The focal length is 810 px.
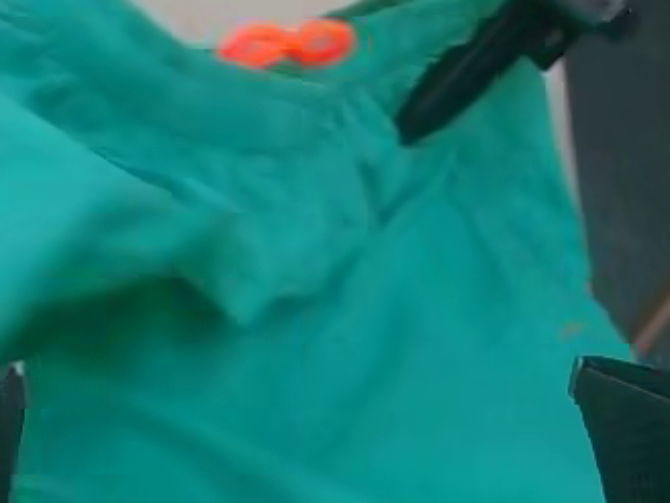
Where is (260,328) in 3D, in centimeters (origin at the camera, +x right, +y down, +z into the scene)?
(-2.4, 2.5, 25.5)

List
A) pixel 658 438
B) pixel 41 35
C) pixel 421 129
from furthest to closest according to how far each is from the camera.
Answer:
pixel 421 129 > pixel 41 35 > pixel 658 438

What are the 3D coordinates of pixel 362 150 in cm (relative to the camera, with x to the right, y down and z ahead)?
(0.9, -3.5, 29.4)

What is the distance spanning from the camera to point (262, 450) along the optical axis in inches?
8.95

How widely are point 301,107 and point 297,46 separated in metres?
0.03

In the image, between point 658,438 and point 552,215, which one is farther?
point 552,215

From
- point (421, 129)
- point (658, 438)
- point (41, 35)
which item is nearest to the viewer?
point (658, 438)

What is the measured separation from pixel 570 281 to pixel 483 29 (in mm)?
95

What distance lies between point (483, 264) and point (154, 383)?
0.436 feet

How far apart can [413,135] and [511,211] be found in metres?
0.05

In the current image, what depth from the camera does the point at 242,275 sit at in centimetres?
24.4

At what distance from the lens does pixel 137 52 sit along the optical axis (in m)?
0.23

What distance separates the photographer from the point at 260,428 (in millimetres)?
235

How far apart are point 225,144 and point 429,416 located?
0.11m

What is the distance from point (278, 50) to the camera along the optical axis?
28.7 centimetres

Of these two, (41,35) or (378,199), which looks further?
(378,199)

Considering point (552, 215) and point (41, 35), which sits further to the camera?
point (552, 215)

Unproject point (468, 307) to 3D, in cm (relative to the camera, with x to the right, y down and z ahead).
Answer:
(4.6, 2.0, 29.0)

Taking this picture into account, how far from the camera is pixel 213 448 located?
0.729 feet

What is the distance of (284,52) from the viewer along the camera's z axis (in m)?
0.29

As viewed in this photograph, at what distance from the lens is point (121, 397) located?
0.737ft

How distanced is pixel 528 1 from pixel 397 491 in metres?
0.16

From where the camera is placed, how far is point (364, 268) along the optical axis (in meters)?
0.28
